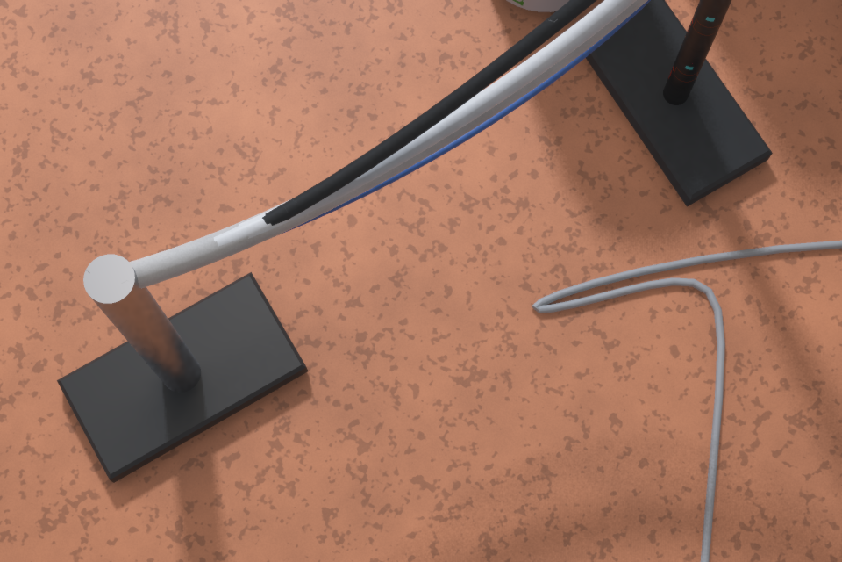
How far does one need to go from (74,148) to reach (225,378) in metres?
0.17

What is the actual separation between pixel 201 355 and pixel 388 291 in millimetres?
108

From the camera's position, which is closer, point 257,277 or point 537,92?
point 537,92

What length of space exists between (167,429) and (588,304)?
23.7 centimetres

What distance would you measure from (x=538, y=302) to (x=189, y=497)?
0.705 feet

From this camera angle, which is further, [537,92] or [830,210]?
[830,210]

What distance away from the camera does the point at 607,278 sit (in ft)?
2.55

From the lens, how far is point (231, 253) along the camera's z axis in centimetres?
61.3

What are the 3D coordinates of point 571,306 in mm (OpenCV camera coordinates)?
(83, 14, 774)

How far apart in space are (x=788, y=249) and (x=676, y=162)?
79 mm

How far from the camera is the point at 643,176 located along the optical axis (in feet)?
2.62

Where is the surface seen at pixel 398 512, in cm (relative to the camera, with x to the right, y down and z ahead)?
(-1.2, 12.2, 74.7)

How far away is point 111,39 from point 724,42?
357mm

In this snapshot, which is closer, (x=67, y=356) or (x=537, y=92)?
(x=537, y=92)

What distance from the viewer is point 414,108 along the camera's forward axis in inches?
31.91

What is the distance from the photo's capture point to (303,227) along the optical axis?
79.1 cm

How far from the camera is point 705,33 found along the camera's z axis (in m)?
0.71

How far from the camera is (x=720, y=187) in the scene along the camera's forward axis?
795mm

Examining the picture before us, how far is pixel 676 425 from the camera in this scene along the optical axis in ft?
2.49

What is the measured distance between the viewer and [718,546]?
2.434 feet

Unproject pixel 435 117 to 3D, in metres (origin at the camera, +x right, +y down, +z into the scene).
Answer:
(0.006, -0.071, 0.614)
